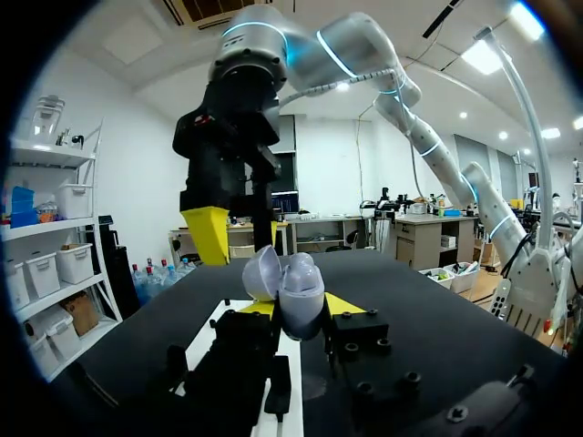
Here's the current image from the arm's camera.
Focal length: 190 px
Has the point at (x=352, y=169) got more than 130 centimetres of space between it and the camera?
Yes

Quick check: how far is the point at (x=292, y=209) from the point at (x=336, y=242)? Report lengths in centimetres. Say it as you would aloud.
Seventy-six centimetres

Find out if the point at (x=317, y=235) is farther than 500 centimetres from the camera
No

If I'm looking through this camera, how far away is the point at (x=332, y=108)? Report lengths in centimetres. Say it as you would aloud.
Two hundred sixty-six centimetres

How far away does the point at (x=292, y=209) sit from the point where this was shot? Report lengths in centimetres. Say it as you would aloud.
Two hundred sixty-nine centimetres

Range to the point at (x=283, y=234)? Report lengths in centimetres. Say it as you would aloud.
Two hundred twenty-four centimetres

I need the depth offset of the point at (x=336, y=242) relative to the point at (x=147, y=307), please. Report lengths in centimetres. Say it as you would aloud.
Two hundred thirty-four centimetres

